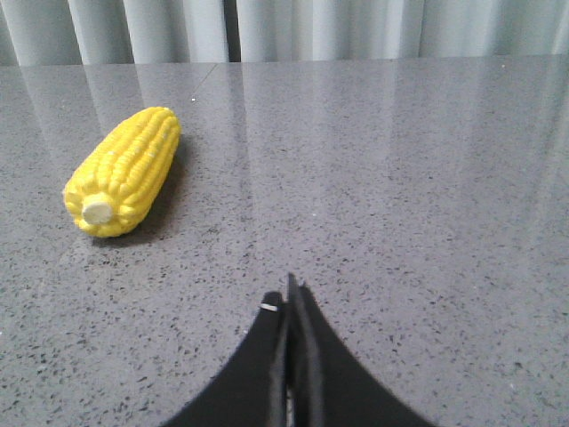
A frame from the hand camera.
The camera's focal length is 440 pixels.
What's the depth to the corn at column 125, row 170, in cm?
26.0cm, roughly.
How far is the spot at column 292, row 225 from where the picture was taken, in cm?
Depth: 28.3cm.
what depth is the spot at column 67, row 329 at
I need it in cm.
The spot at column 67, row 329 sits about 21.0cm away.
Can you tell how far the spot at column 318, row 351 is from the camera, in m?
That's 0.082m.
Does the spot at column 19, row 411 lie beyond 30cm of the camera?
No.
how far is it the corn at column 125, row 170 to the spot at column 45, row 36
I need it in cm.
Estimated: 59.4cm.
